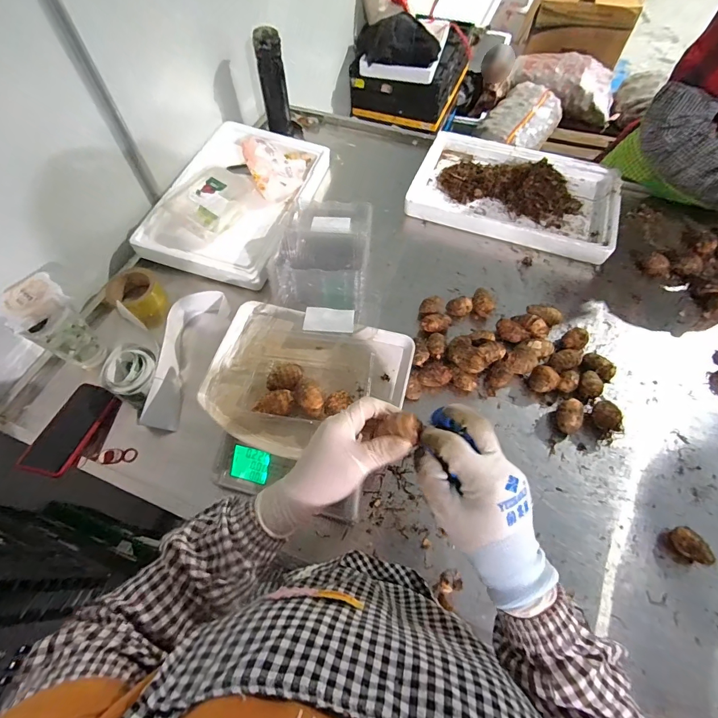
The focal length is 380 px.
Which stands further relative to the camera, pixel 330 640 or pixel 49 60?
pixel 49 60

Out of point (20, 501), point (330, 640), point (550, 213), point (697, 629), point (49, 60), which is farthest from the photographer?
point (550, 213)

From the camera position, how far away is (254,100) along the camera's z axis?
107.9cm

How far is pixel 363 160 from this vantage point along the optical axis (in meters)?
1.13

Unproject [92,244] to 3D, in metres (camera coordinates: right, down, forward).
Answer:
(-0.542, -0.232, 0.757)

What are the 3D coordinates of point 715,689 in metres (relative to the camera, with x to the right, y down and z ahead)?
(0.473, 0.440, 0.512)

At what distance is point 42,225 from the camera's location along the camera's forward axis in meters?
0.67

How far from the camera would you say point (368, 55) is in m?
1.56

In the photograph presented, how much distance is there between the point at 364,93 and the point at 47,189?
4.904 ft

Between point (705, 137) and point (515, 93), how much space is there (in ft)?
5.83

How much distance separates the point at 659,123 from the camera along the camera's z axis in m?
0.78

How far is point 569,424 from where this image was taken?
656mm

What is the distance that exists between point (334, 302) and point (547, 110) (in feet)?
7.25

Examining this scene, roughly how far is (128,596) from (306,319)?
0.41 meters

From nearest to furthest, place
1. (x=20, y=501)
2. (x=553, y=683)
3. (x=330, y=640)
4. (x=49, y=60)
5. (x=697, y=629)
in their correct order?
(x=330, y=640), (x=553, y=683), (x=697, y=629), (x=49, y=60), (x=20, y=501)

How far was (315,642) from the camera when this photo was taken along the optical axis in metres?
0.24

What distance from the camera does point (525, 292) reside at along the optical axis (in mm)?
832

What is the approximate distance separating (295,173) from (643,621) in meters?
1.09

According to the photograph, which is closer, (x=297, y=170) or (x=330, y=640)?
(x=330, y=640)

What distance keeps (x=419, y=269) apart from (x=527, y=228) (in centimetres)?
26.9

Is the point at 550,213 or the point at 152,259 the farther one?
the point at 550,213

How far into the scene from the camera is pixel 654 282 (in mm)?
885

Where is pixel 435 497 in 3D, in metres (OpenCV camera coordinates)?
(0.063, 0.115, 0.315)
